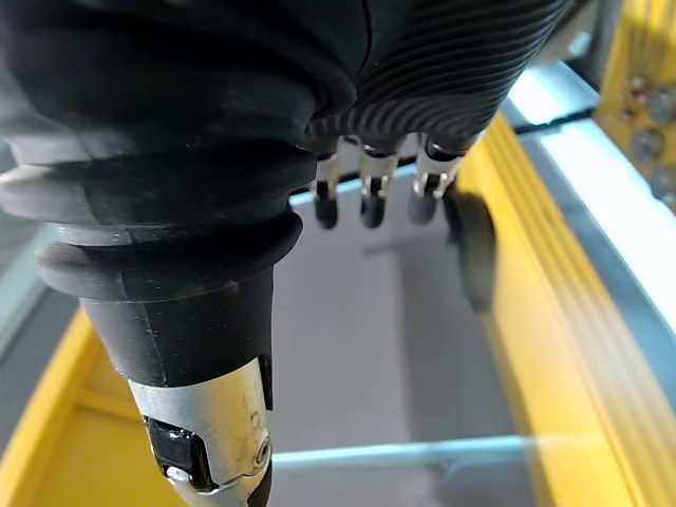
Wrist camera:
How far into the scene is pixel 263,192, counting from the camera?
2.5 inches.
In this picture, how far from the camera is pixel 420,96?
3.7 inches.
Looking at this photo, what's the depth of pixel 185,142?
2.1 inches.
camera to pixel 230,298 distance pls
2.9 inches.
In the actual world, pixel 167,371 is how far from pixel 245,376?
0.7 inches.
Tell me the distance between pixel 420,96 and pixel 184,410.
4.2 inches.
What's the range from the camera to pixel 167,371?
2.9 inches.
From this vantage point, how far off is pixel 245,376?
3.3 inches.
